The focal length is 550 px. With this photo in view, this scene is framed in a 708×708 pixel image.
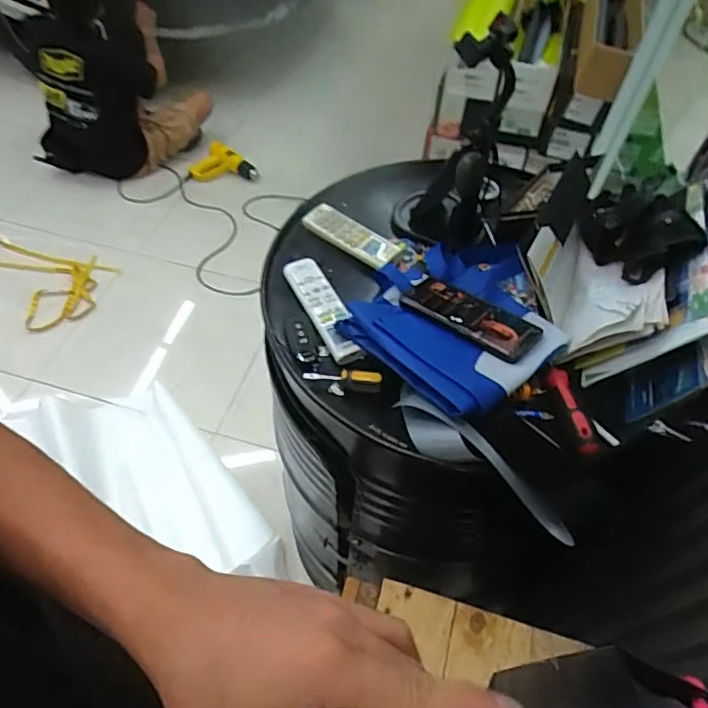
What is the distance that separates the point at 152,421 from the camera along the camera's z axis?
1726mm

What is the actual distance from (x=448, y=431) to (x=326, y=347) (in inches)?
7.62

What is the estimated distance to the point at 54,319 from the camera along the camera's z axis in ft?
6.224

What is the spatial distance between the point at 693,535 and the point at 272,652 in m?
0.575

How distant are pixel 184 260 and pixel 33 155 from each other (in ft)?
3.226

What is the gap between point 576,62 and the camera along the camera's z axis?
6.135 ft

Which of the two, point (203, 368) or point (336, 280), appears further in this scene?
point (203, 368)

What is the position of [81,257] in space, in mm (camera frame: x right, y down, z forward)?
(-1061, -377, 2137)

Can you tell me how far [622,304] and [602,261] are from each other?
0.094 metres

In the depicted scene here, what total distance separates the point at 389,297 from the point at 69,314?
1561mm

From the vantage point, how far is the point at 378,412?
2.126 ft

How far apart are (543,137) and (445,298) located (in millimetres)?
1645

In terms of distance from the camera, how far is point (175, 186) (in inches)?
91.99

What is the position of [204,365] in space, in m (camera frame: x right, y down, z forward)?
(-0.502, 0.039, 1.846)

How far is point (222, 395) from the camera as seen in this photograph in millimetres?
1778

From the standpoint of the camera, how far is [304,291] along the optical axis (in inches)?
28.63

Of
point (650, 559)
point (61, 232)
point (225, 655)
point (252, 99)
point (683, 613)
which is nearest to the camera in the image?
point (225, 655)

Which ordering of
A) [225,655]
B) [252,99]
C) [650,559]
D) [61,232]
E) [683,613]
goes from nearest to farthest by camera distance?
[225,655]
[683,613]
[650,559]
[61,232]
[252,99]

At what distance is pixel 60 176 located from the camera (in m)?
2.398

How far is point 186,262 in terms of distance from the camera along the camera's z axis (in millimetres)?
2097

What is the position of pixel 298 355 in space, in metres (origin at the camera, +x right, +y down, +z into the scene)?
(-0.067, 0.001, 0.668)

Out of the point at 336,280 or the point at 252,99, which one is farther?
the point at 252,99

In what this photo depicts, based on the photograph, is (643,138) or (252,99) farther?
(252,99)
